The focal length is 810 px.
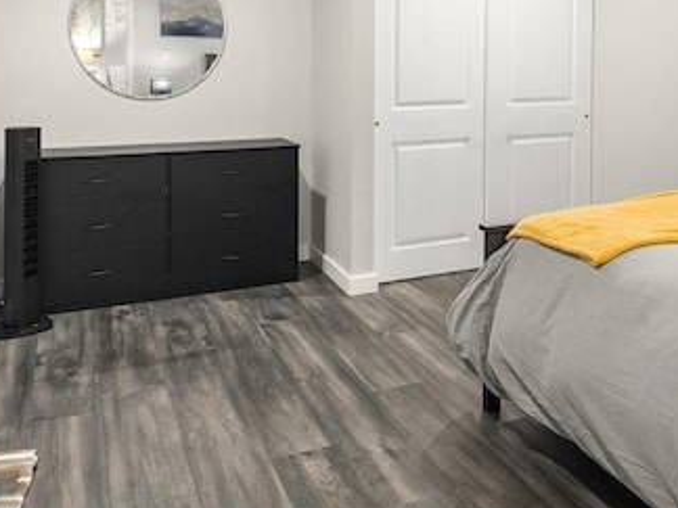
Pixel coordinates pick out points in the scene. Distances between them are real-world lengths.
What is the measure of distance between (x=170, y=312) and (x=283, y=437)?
173 centimetres

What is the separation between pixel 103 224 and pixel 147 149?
498mm

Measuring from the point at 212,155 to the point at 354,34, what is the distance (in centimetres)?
108

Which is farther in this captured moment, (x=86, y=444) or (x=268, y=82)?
(x=268, y=82)

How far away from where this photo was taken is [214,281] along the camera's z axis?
16.0 feet

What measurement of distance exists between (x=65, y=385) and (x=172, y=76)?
2.22 meters

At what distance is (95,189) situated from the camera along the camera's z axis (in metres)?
4.56

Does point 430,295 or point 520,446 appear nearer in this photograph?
point 520,446

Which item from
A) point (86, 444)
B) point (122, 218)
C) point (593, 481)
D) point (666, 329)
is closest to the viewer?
point (666, 329)

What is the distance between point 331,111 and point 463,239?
1160 millimetres

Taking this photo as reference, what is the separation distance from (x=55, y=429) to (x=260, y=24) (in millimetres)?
2982

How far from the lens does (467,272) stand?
515cm

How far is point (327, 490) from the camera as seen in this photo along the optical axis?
263 centimetres

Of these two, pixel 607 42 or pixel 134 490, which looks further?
pixel 607 42

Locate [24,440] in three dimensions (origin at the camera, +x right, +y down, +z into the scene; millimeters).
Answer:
(-1083, 637, 3059)

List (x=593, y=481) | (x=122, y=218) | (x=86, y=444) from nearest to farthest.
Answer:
(x=593, y=481), (x=86, y=444), (x=122, y=218)

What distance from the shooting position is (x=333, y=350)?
3.87 metres

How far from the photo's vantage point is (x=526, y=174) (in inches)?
205

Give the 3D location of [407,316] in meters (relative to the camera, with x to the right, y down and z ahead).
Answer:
(0.37, 0.33, 4.32)

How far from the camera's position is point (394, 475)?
8.81 feet

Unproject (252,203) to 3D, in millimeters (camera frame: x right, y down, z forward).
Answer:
(-502, -303, 4867)

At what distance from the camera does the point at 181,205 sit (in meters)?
4.73

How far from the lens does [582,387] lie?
234cm
